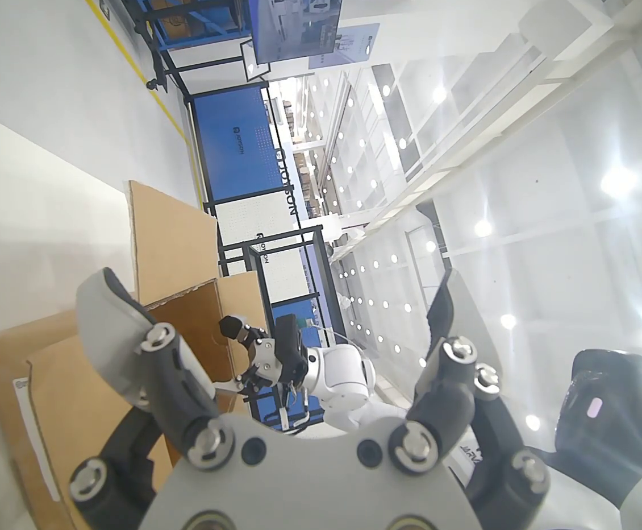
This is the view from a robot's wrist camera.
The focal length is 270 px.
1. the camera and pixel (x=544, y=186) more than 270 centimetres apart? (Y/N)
Y
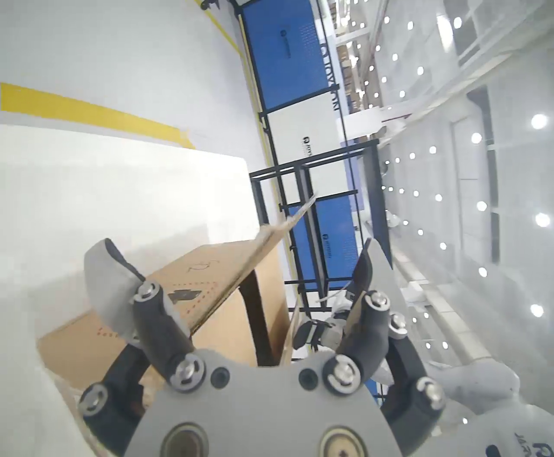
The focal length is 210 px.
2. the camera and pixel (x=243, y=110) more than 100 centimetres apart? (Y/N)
Y
